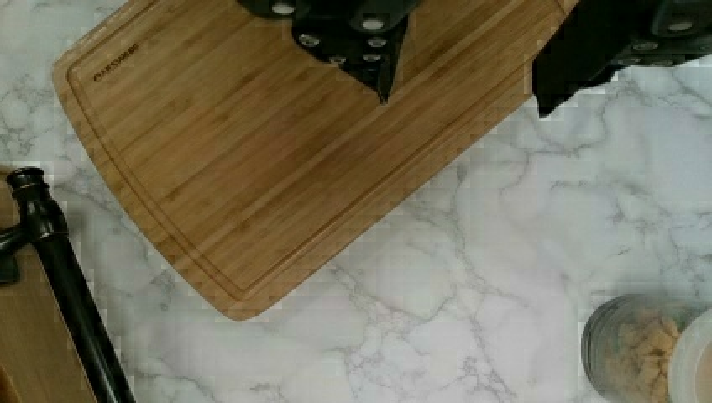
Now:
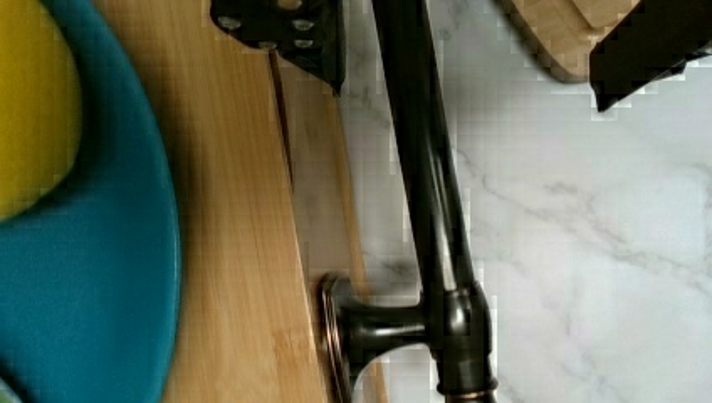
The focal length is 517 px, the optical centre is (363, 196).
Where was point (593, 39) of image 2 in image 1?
[243, 297]
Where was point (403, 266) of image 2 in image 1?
out of view
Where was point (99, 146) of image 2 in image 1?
out of view
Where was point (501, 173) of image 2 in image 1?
[221, 388]
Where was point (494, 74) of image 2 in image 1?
[200, 324]
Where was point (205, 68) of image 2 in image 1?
out of view
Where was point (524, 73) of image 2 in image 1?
[218, 319]
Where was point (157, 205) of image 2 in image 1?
out of view
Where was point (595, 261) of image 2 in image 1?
out of view
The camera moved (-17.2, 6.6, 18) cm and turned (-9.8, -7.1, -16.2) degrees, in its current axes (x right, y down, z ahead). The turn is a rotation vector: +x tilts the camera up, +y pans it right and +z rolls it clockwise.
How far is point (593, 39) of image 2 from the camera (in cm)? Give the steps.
In image 1: (243, 297)
Lens distortion: small
Without the rotation = (243, 297) rotated by (9.8, 7.1, 16.2) degrees = (299, 180)
Disparity in x = 299 - 593 = -294 px
Pixels from centre = 299 - 363 = -64 px
Depth = (focal length × move right - pixels from centre × move ahead) / disparity = (517 × (-17.2) - (-64) × 18) / (-294) = (-8892.4 - (-1152)) / (-294) = -7740.4 / (-294) = 26.3 cm
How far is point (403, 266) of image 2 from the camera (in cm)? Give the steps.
In image 1: out of view, so can't triangulate
Estimated depth ≈ 30.1 cm
